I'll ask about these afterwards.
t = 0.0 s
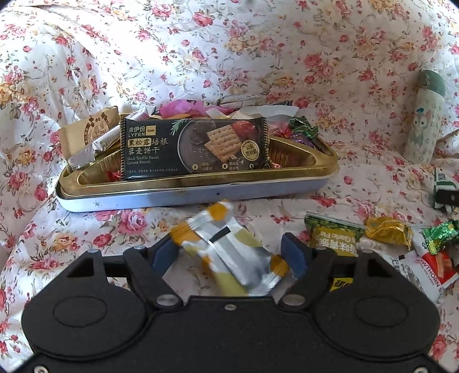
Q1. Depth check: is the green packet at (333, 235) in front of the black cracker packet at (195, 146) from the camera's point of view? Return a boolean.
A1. true

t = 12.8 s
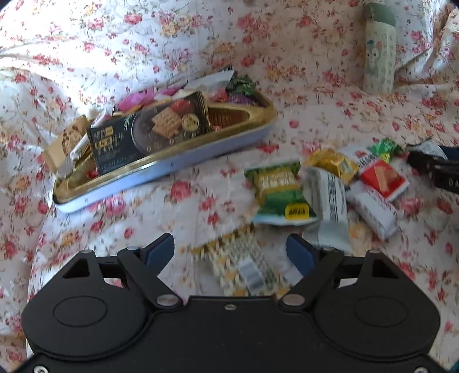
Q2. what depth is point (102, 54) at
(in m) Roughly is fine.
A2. 0.26

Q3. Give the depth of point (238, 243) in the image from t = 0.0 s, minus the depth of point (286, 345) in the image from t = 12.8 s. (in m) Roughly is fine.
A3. 0.09

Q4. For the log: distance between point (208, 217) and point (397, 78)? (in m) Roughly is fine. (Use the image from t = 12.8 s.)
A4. 0.47

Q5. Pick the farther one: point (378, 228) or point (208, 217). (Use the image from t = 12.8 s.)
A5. point (208, 217)

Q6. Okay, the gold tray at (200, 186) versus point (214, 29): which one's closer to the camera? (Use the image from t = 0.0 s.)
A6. gold tray at (200, 186)

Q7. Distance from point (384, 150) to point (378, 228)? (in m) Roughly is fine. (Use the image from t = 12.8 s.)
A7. 0.11

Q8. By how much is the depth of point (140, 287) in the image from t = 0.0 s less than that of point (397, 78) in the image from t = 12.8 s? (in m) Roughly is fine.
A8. 0.25

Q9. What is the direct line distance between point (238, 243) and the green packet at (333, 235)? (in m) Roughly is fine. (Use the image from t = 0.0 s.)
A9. 0.07

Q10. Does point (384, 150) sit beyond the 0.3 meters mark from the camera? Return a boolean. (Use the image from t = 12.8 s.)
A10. false

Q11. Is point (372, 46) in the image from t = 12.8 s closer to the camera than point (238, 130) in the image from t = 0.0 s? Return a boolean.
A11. false

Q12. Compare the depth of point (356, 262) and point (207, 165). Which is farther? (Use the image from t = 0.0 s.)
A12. point (207, 165)

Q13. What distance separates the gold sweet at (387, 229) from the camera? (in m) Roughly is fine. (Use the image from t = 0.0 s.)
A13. 0.15

